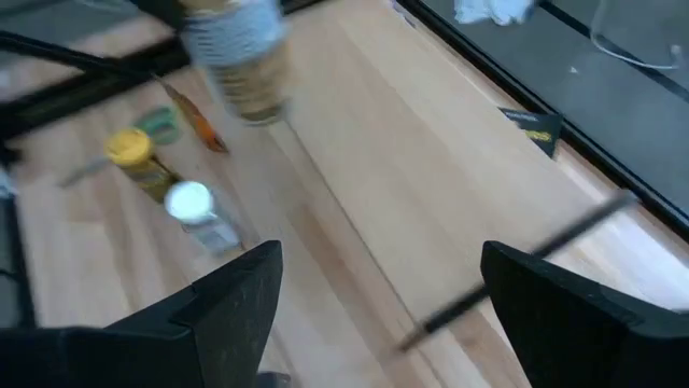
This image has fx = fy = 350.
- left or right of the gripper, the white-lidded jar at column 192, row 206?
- Left for the white-lidded jar at column 192, row 206.
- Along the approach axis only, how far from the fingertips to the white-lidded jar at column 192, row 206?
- The white-lidded jar at column 192, row 206 is 23.9 centimeters ahead.
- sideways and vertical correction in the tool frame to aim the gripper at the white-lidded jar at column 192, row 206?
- The gripper should go 17.7 centimeters left and 8.2 centimeters down.
